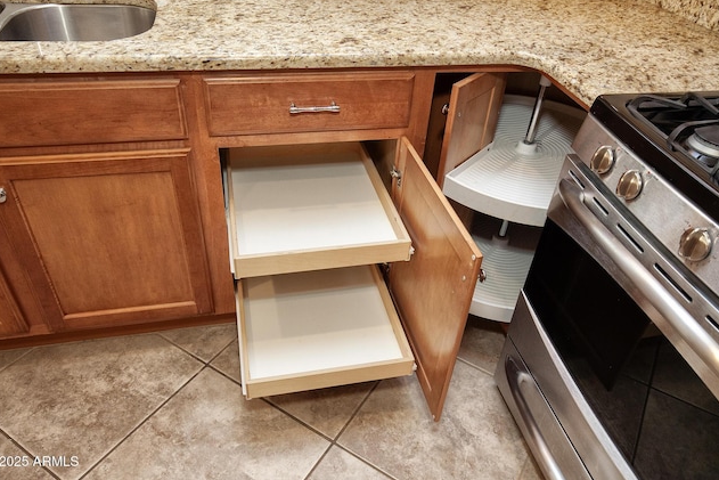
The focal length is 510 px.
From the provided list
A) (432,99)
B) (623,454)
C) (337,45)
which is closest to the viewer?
(623,454)

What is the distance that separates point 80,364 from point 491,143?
1376 millimetres

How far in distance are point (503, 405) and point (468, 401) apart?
99 millimetres

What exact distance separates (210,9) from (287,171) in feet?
1.58

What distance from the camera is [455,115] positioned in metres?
1.22

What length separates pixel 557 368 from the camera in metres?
1.10

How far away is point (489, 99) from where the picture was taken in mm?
1354

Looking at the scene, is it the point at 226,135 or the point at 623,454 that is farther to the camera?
the point at 226,135

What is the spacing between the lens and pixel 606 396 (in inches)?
38.0

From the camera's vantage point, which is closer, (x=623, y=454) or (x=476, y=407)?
(x=623, y=454)

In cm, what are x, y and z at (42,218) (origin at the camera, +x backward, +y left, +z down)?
(-122, 76, -5)

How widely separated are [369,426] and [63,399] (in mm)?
849

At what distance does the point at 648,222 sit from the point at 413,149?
57 cm

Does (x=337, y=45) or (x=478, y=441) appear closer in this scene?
(x=337, y=45)

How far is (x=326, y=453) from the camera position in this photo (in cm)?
133

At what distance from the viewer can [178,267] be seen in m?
1.40

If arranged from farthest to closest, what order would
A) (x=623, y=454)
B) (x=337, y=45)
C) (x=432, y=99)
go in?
1. (x=432, y=99)
2. (x=337, y=45)
3. (x=623, y=454)

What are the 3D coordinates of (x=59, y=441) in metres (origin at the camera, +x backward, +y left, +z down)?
(-1.31, 0.77, 0.52)

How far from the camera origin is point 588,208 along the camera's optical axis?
981 mm

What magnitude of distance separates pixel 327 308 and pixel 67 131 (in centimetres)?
79

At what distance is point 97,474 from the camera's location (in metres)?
1.25

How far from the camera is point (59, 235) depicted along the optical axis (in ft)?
4.14

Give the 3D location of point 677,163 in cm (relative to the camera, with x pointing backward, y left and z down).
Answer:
(-78, -49, -12)
